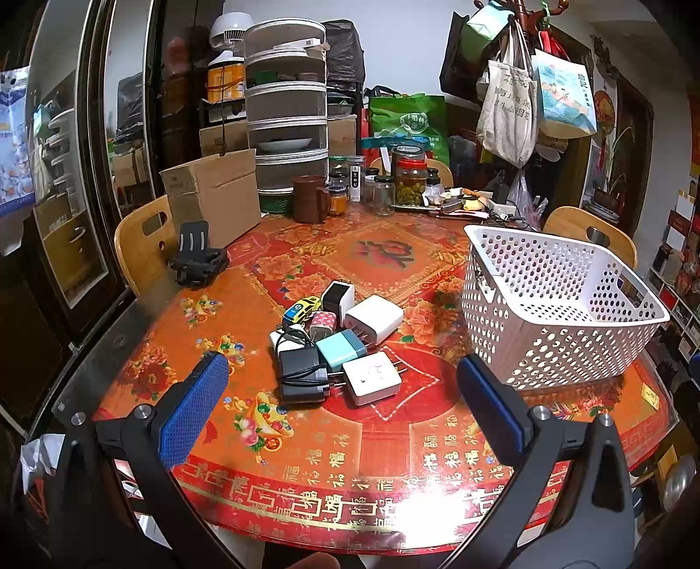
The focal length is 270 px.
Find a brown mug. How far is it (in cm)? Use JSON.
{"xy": [309, 199], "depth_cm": 71.5}
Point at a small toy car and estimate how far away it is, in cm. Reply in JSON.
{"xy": [301, 309], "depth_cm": 38.1}
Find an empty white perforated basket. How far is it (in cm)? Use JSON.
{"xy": [551, 307], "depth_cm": 38.3}
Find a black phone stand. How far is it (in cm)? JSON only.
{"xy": [197, 258], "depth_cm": 47.1}
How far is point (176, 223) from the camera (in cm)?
55.6
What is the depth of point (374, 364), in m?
0.294
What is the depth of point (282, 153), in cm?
75.9
